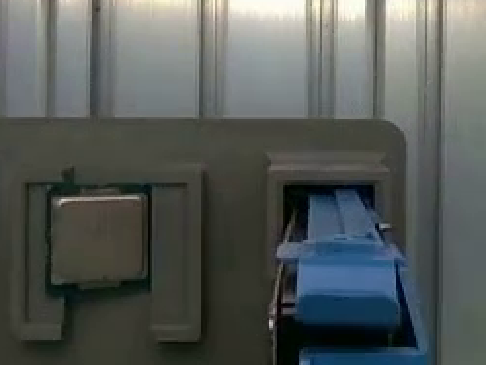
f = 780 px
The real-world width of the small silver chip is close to 3.2 centimeters.
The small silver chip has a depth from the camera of 26.4 centimeters.
